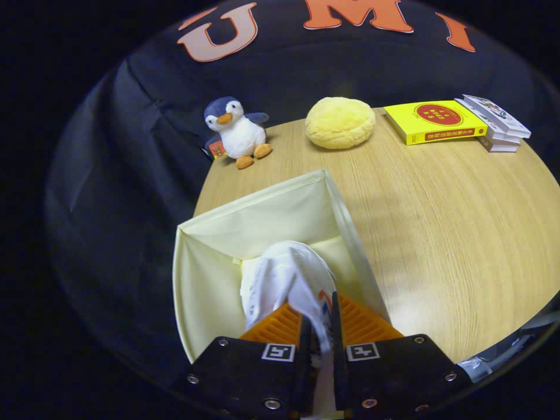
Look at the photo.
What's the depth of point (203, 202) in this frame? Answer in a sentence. In this image, the depth of point (203, 202) is roughly 50.9 cm.
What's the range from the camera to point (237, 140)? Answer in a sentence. Point (237, 140) is at a depth of 46.1 cm.
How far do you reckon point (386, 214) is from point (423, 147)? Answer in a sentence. The actual distance between point (386, 214) and point (423, 147) is close to 23.9 cm.
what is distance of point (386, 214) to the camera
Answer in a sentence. The distance from the camera to point (386, 214) is 29.5 cm.
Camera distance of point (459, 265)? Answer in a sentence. From the viewpoint of this photo, point (459, 265) is 19.0 cm away.
